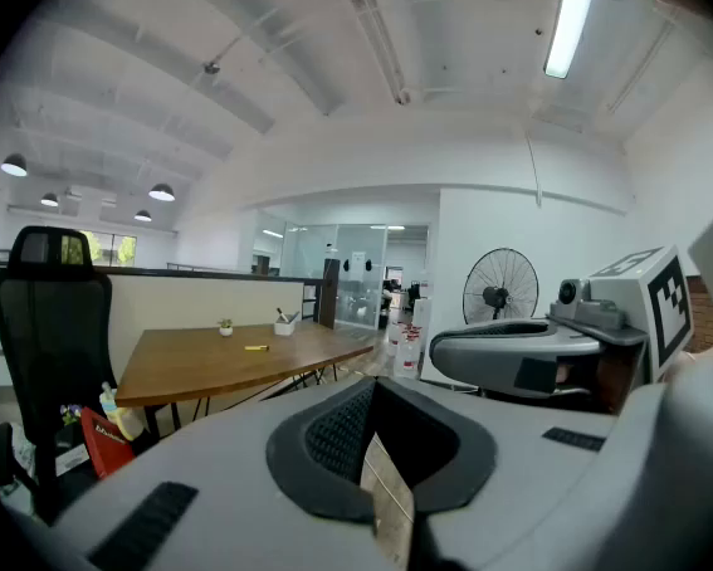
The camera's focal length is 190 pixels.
### The spot at (x=306, y=126) is further than the spot at (x=527, y=203) by how much?
A) 118 centimetres
B) 58 centimetres
A

### The spot at (x=328, y=238) is further than the spot at (x=526, y=269) by how much?
A) 172 centimetres
B) 327 centimetres
B

### The spot at (x=464, y=194) is further than the spot at (x=209, y=310) by how much?
A) 66 centimetres
B) 108 centimetres
C) 177 centimetres
A

### From the camera's point of view, is the spot at (x=301, y=281) more than 400 centimetres away?
A) No
B) Yes
A

### Give the 3D distance separating the spot at (x=464, y=194) and the spot at (x=306, y=126).
A) 140 centimetres
B) 270 centimetres
B

